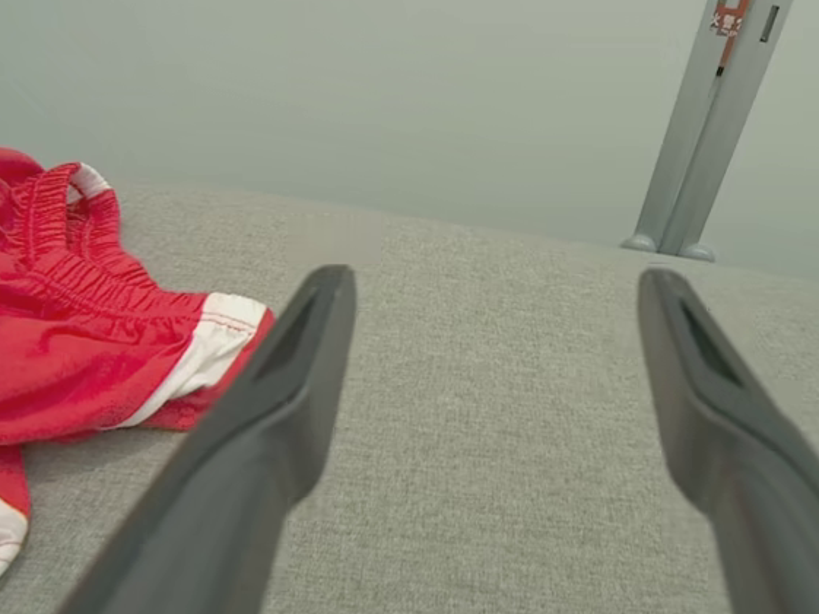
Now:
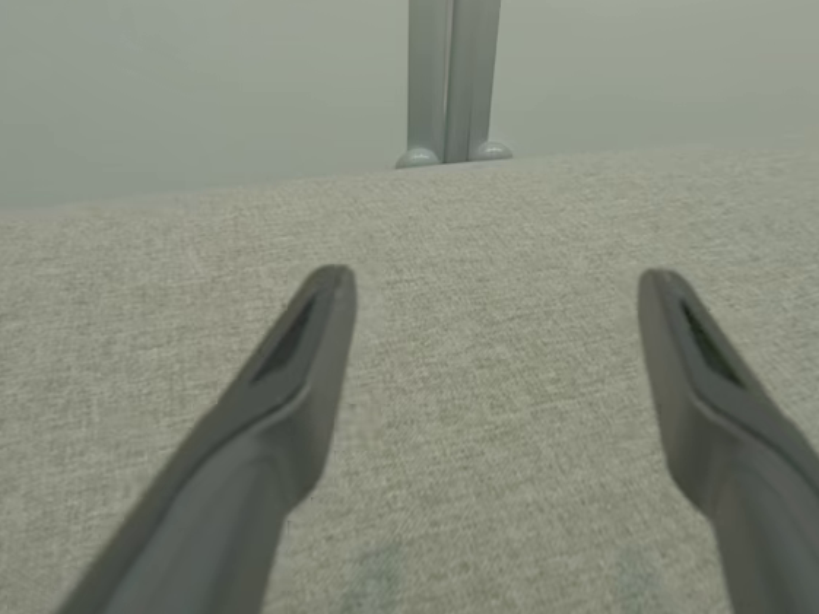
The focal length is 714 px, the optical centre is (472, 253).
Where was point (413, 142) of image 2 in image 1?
[639, 231]
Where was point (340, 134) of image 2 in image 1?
[586, 211]
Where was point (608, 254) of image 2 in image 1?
[765, 338]
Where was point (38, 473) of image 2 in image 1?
[476, 346]
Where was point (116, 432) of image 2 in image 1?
[507, 341]
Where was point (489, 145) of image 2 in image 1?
[698, 247]
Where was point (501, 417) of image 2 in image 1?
hidden
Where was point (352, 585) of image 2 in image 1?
[610, 427]
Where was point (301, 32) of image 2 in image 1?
[581, 134]
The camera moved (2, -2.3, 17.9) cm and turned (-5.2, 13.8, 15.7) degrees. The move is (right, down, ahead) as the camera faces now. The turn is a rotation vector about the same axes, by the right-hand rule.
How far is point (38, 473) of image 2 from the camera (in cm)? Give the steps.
Same point in image 1: (476, 346)
Lens distortion: small
Corrected for the turn = (476, 346) rotated by (5.2, -13.8, -15.7) degrees = (321, 302)
Disparity in x = 321 - 38 = 283 px
Pixels from centre = 321 - 472 = -151 px
Depth = (focal length * move right - pixels from centre * move ahead) / disparity = (714 * 2 - (-151) * 17.9) / 283 = (1428 - (-2702.9)) / 283 = 4130.9 / 283 = 14.6 cm
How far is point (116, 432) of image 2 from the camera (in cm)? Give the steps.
Same point in image 1: (507, 341)
Lens distortion: small
Corrected for the turn = (507, 341) rotated by (5.2, -13.8, -15.7) degrees = (350, 288)
Disparity in x = 350 - 116 = 234 px
Pixels from centre = 350 - 472 = -122 px
Depth = (focal length * move right - pixels from centre * move ahead) / disparity = (714 * 2 - (-122) * 17.9) / 234 = (1428 - (-2183.8)) / 234 = 3611.8 / 234 = 15.4 cm
